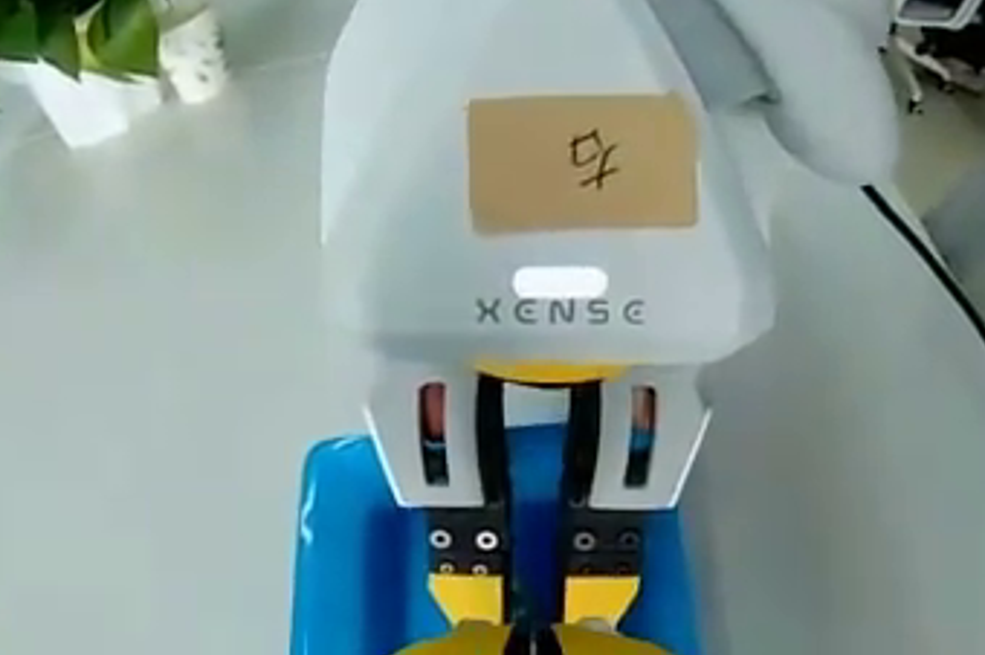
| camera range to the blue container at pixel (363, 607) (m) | 0.208 |
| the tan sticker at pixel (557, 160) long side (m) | 0.026 |
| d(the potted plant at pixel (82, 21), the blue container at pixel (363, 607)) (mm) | 460 |
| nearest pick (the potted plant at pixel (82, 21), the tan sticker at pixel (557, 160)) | tan sticker |
